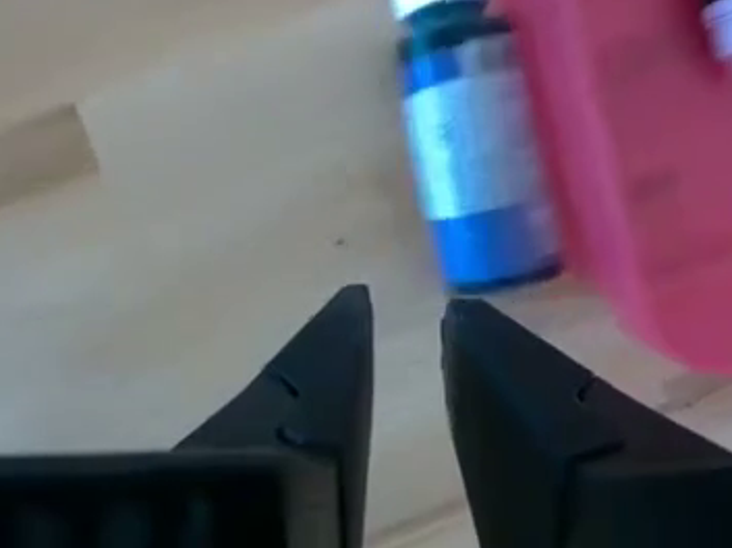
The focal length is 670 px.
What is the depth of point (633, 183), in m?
0.23
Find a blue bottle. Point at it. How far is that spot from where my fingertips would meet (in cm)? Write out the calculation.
Where the fingertips would meet: at (414, 319), depth ~ 11.0 cm
Blue bottle: at (471, 177), depth ~ 19.3 cm
Ahead = object depth - fingertip depth = 19.3 - 11.0 = 8.3 cm
Right of the fingertips ~ 2.4 cm
Down from the fingertips ~ -2.6 cm
Total distance = sqrt(ahead**2 + right**2 + down**2) = sqrt(8.3**2 + 2.4**2 + (-2.6)**2) = 9.0 cm
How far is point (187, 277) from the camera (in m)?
0.22
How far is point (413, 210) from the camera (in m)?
0.22
